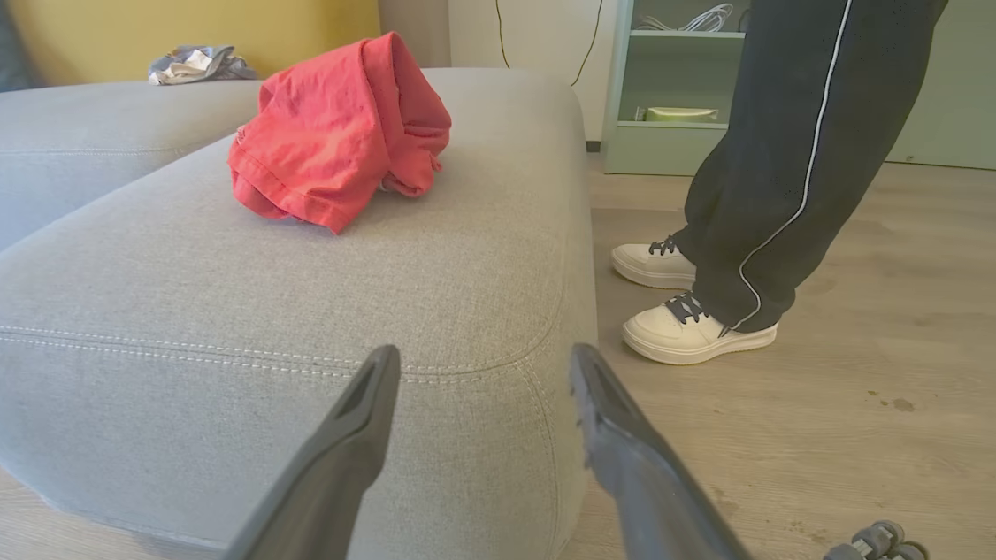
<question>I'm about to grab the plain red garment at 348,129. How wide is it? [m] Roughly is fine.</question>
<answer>Something like 0.12 metres.</answer>
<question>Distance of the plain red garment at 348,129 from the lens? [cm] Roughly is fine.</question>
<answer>I'd say 32 centimetres.</answer>
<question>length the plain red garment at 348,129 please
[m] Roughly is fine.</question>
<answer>around 0.18 metres</answer>
